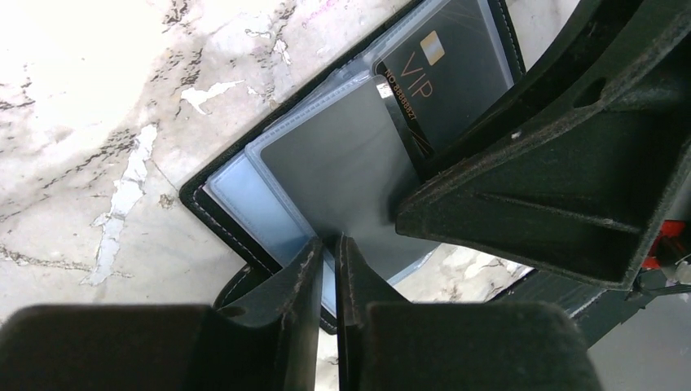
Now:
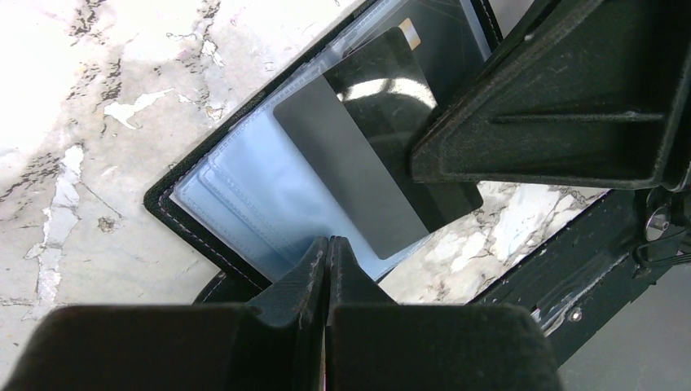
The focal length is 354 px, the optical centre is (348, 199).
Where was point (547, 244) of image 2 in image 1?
hidden
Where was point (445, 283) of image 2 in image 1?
[458, 288]
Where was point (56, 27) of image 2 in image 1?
[152, 14]
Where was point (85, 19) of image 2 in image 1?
[178, 10]
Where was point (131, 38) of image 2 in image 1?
[214, 31]
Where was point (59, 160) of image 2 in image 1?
[135, 136]
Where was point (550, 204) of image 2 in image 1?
hidden
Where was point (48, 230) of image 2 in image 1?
[115, 201]
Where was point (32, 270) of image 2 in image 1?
[95, 238]
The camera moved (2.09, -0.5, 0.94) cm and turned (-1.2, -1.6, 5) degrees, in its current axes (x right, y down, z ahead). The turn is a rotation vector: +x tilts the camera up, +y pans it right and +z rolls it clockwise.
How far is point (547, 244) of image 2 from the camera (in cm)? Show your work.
Same point in image 1: hidden, so can't triangulate
Depth by eye ≈ 23.7 cm
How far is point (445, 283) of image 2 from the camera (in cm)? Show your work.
Same point in image 1: (458, 288)
Lens distortion: small
Without the rotation = (458, 288) rotated by (1.2, 1.6, -5) degrees = (475, 271)
Disparity in x = 475 − 445 = 30 px
Pixels from centre = 475 − 348 = 127 px
Depth = (focal length × move right − pixels from centre × move ahead) / disparity = (354 × 2.09 − 127 × 0.94) / 30 = (739.86 − 119.38) / 30 = 620.48 / 30 = 20.7 cm
